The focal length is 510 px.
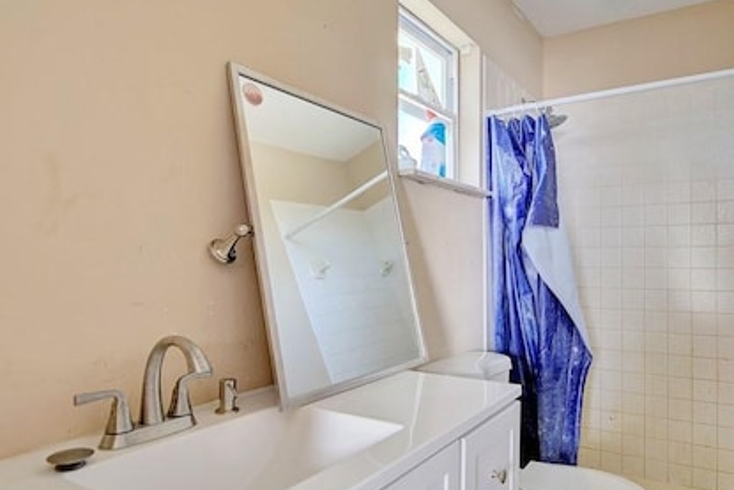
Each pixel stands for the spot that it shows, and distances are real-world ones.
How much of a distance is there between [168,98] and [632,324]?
92.6 inches

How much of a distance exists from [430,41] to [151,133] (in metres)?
1.46

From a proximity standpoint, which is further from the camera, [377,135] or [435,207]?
[435,207]

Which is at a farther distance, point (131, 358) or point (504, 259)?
point (504, 259)

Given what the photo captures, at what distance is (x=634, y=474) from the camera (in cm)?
241

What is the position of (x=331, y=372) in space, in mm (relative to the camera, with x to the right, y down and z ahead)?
(-78, 309, 1233)

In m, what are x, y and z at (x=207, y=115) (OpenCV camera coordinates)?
(-0.33, -0.27, 1.13)

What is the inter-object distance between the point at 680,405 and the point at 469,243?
137 centimetres

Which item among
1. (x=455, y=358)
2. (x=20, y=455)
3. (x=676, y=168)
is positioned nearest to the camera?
(x=20, y=455)

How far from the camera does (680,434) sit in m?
2.31

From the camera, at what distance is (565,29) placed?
9.24 ft

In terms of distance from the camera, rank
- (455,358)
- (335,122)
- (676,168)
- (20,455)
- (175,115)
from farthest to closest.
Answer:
1. (676,168)
2. (455,358)
3. (335,122)
4. (175,115)
5. (20,455)

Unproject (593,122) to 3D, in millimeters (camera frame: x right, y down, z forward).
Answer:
(1223, -654, 2606)

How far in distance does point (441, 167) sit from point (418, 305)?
2.26 ft

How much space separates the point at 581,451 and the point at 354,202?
6.63ft

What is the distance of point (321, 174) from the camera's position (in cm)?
135

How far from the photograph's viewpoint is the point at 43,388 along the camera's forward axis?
34.7 inches

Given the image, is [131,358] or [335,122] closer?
[131,358]

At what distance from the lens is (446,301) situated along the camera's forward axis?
195 cm

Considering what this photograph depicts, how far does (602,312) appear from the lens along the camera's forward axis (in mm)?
2540

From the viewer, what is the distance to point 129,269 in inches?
38.9

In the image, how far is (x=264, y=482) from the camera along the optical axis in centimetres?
102

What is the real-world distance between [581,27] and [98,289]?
111 inches
